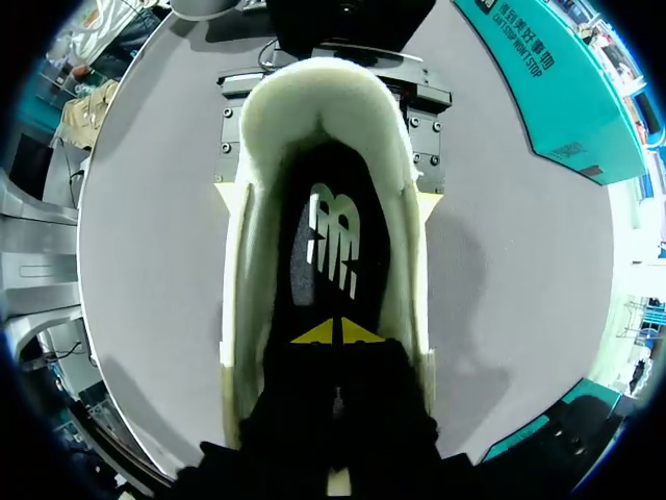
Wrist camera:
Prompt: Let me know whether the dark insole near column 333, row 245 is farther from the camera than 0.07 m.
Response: yes

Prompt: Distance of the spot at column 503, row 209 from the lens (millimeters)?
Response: About 158 mm from the camera.

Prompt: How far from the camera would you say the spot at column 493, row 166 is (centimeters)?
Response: About 16.0 cm from the camera.

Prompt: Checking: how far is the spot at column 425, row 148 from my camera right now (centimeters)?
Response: Estimated at 10.6 cm.

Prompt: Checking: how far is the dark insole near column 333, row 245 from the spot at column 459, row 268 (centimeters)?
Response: Somewhere around 10.8 cm.

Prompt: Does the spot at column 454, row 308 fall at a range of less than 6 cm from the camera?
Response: no

